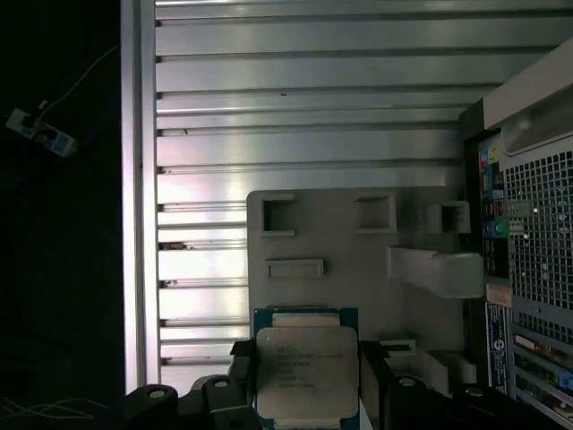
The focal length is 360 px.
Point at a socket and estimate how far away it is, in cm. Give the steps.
Position in the image: (63, 145)
Endpoints: (10, 116), (73, 150)
Span in the image = √((73 - 10)² + (150 - 116)²) = 72 px
Real span ≈ 23.4 cm
Depth = focal length · real span / span in the image = 360 · 23.4 / 72 = 117.0 cm
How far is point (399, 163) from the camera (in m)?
0.37
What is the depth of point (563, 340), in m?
0.25
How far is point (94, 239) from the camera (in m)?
1.17
